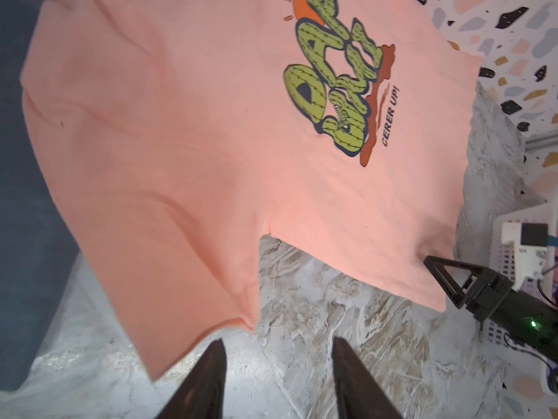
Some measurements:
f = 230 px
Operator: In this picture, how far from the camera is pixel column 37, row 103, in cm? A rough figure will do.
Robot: 18 cm
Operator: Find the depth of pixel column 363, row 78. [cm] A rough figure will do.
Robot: 37 cm
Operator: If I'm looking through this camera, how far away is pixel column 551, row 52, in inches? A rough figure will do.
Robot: 18 in
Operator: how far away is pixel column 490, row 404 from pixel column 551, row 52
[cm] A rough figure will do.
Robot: 69 cm
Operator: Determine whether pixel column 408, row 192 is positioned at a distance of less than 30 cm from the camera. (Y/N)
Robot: N
